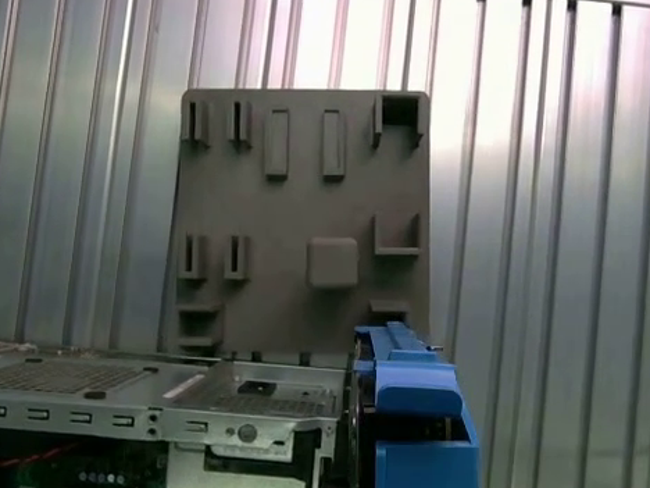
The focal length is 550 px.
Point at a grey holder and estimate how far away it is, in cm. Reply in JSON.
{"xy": [302, 213], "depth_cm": 45.3}
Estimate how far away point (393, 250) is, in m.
0.418
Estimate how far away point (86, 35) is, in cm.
46.6
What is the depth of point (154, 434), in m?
0.282
